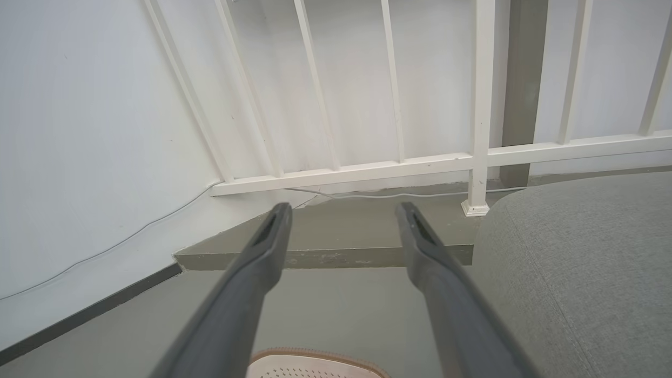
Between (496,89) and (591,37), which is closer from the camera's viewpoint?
(591,37)

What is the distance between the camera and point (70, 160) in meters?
0.685

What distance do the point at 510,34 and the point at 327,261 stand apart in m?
0.865

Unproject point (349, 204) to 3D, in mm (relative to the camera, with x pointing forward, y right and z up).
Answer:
(968, 50, -57)

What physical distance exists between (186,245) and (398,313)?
757 millimetres

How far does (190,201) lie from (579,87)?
3.702ft

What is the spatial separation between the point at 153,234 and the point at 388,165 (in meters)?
0.795

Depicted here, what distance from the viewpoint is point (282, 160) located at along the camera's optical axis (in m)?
1.044

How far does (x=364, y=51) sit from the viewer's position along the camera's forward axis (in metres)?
0.855

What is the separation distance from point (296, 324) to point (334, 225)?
322mm

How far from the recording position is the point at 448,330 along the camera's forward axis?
6.6 cm

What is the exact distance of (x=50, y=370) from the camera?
66.4cm

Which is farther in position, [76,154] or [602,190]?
[76,154]

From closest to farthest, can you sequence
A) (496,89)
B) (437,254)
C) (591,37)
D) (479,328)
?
(479,328) < (437,254) < (591,37) < (496,89)

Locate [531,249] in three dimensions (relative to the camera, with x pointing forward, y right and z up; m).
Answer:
(0.312, 0.236, -0.073)

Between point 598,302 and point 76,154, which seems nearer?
point 598,302

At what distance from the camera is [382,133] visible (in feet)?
3.192

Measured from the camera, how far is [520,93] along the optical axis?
0.777m

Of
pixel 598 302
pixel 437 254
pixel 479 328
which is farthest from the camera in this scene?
pixel 598 302

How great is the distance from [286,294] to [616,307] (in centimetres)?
68.9

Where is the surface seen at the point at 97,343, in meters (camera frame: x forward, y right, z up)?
(0.725, -0.692, -0.450)

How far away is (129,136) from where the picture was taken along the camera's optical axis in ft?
2.453

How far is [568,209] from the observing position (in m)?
0.328
